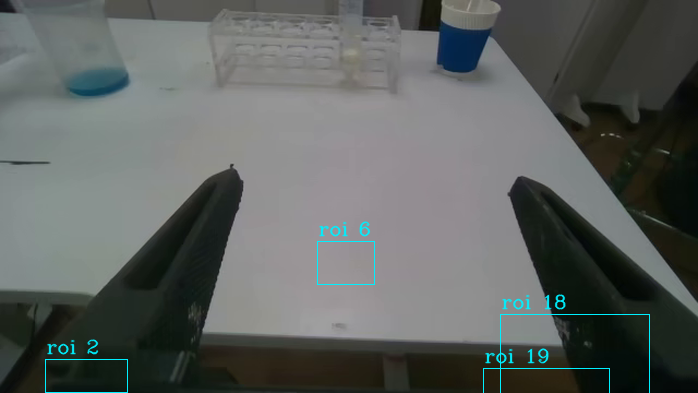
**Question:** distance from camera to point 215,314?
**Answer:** Close to 241 mm.

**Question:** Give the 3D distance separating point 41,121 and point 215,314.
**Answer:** I'd say 344 mm.

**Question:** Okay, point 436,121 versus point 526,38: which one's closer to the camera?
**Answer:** Should be point 436,121.

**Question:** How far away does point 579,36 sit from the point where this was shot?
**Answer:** Close to 1379 mm.

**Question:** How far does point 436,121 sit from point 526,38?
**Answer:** I'd say 1326 mm.

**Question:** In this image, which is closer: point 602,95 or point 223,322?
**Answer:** point 223,322

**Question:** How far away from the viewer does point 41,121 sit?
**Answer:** Depth: 398 mm.

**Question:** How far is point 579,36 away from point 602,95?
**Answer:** Estimated: 549 mm.

